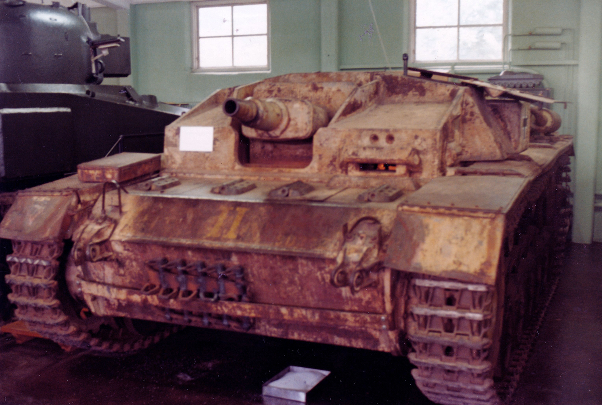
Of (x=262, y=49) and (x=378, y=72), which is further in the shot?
(x=262, y=49)

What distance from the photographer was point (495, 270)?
2643 mm

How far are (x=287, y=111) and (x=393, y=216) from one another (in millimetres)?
1275

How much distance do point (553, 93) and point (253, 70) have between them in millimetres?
4373

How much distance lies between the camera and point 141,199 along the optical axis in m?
3.71

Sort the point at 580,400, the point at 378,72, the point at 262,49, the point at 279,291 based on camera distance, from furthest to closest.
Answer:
the point at 262,49
the point at 378,72
the point at 580,400
the point at 279,291

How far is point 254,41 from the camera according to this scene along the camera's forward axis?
32.1 ft

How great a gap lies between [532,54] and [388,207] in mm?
5861

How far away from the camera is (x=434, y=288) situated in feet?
9.36

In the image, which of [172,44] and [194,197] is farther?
[172,44]

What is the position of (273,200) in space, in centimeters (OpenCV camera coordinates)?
(-15, -1, 340)

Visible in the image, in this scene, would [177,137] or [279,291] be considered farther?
[177,137]

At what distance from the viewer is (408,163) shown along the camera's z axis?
3.70 metres

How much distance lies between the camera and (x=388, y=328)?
3029 mm

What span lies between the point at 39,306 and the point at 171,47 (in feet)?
23.3

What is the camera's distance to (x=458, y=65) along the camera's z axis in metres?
8.49

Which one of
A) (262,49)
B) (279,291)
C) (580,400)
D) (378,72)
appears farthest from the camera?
(262,49)

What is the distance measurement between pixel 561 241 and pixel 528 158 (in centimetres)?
310

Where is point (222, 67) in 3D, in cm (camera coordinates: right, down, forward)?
(-125, -216, 989)

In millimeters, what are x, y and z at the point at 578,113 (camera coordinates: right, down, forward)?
(3554, -1145, 7934)

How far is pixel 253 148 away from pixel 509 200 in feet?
6.71

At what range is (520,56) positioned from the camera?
8.07 meters

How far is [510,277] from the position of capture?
3824mm
